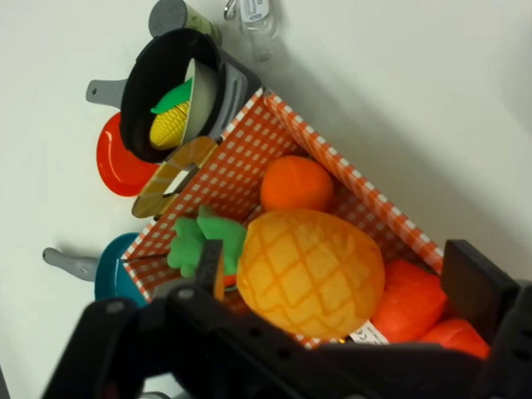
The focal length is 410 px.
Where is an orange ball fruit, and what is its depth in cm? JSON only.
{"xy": [297, 183], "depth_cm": 31.0}
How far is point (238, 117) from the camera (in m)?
0.28
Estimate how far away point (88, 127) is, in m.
0.51
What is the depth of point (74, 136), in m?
0.52
